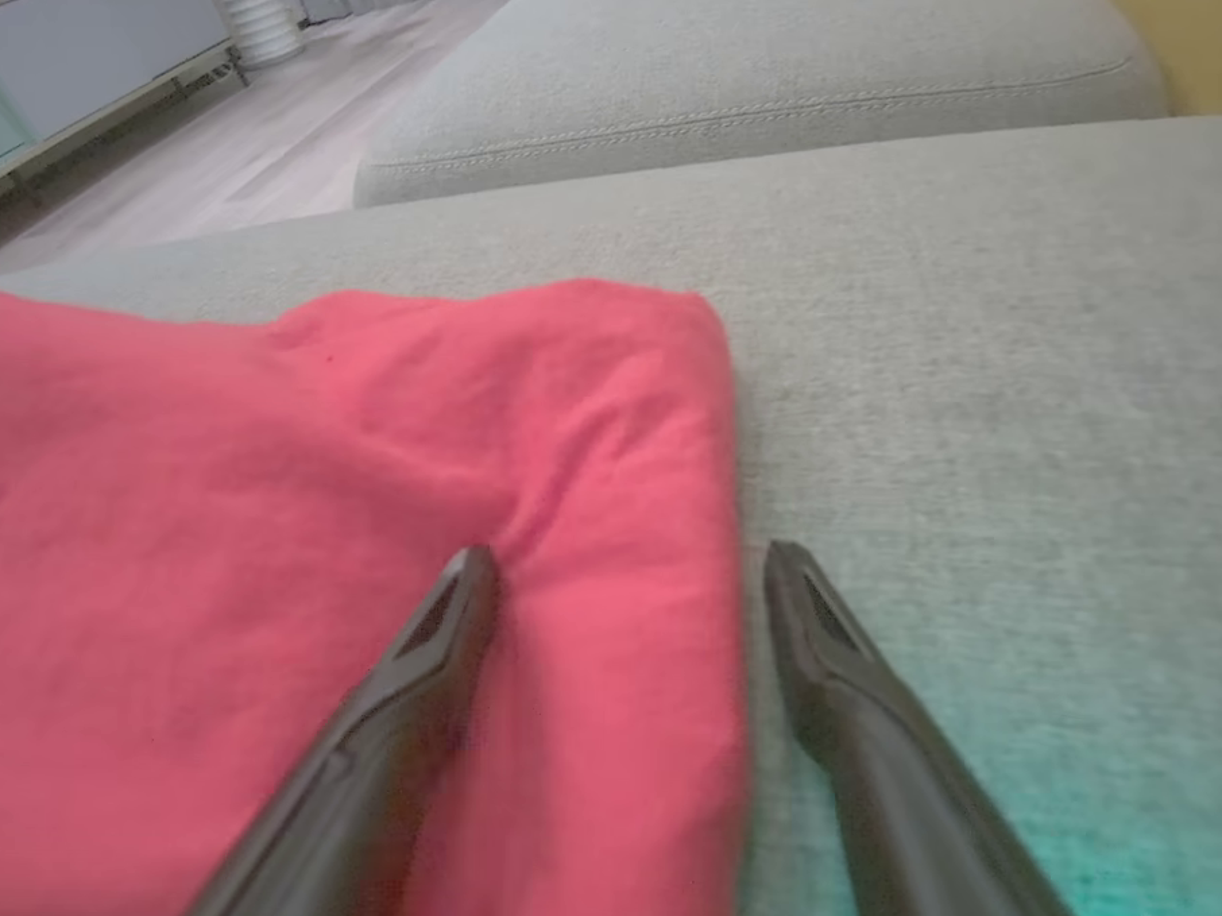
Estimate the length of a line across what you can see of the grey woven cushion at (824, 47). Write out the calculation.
Real size: about 48.0 cm
Endpoints: (412, 94), (1120, 14)
Size in the image = sqrt((1120 - 412)^2 + (94 - 14)^2) = 713 px
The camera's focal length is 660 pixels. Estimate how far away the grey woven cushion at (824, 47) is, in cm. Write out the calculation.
Depth = focal length * real size / size in the image = 660 * 48.0 / 713 = 44.4 cm
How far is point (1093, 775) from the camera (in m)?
0.081
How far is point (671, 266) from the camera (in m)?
0.186
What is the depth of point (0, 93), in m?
1.722
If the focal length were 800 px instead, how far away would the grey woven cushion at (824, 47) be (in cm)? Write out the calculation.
Depth = focal length * real size / size in the image = 800 * 48.0 / 713 = 53.9 cm
